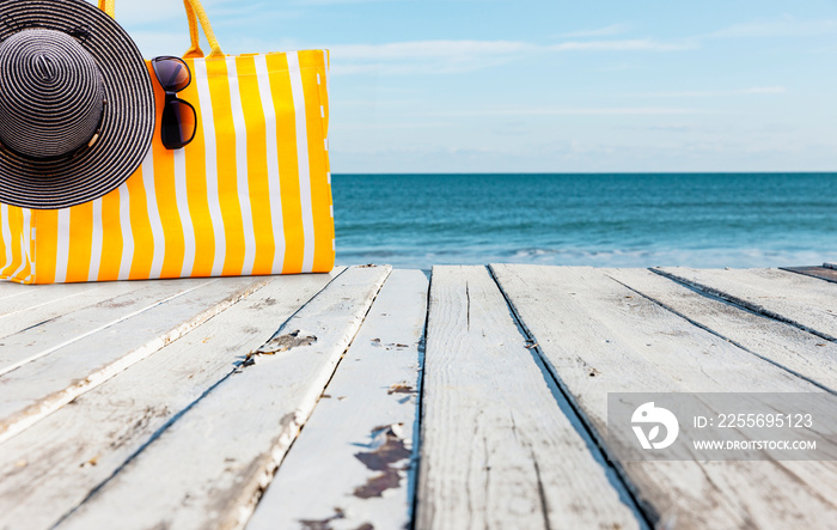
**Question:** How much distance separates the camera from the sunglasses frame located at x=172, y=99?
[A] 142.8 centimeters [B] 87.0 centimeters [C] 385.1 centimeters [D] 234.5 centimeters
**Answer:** A

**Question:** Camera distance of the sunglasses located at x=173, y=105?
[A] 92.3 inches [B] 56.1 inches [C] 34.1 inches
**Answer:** B

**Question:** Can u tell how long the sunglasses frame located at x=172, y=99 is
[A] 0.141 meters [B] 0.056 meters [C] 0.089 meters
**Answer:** A

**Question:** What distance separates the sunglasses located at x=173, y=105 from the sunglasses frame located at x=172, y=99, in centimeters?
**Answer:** 1.0 centimeters

